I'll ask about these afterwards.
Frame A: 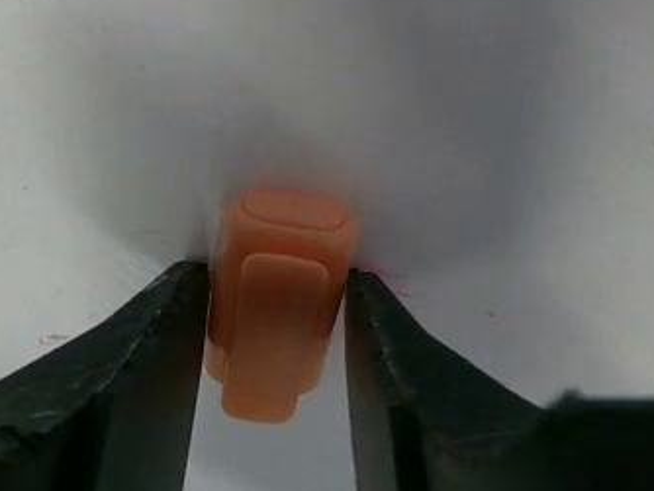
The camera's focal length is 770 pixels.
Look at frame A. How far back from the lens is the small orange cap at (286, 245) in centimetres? 13.3 centimetres.
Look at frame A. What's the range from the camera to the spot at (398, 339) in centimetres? 10.6 centimetres.
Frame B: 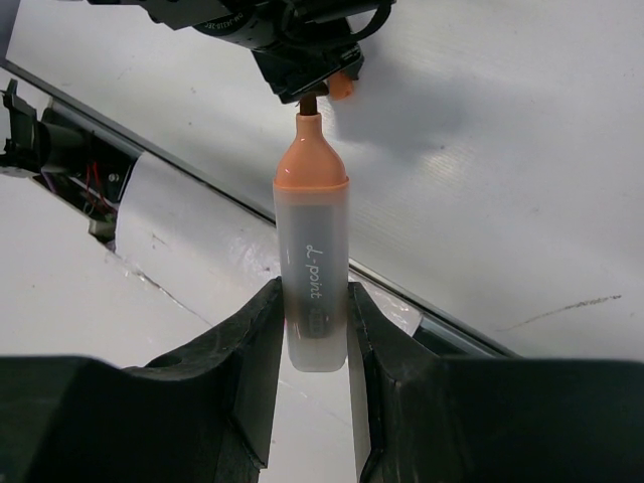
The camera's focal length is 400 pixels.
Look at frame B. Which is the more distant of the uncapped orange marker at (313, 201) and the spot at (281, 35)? The spot at (281, 35).
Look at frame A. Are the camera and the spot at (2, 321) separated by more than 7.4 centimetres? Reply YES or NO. YES.
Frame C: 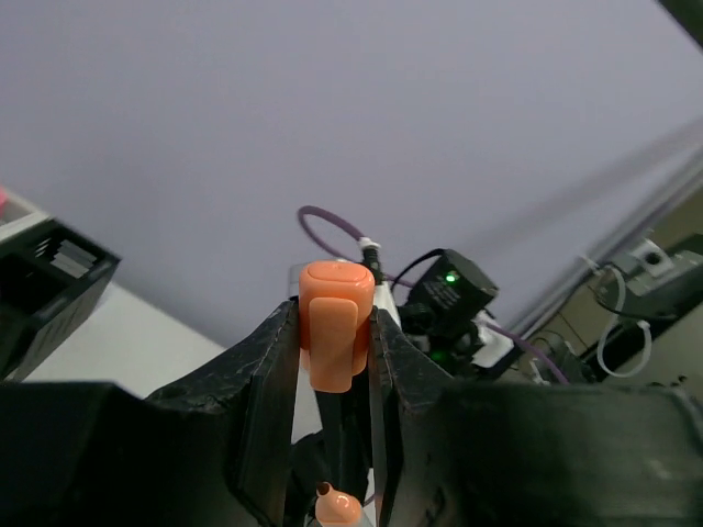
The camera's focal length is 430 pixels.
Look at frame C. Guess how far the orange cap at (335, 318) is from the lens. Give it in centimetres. 13.1 centimetres.
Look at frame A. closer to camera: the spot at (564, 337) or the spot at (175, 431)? The spot at (175, 431).
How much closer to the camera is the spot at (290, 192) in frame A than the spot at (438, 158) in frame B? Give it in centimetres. 23.2 centimetres.
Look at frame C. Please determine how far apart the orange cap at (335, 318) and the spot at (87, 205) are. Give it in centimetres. 78.7 centimetres.
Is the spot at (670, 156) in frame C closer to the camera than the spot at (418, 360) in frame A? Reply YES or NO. NO.
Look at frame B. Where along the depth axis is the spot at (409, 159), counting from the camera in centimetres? 38.1 centimetres.
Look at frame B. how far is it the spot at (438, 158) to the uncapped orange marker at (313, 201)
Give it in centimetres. 28.0 centimetres.
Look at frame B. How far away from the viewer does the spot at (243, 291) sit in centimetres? 45.5 centimetres.
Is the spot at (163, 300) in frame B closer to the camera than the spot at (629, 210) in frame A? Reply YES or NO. NO.
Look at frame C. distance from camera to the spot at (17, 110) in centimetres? 69.1 centimetres.
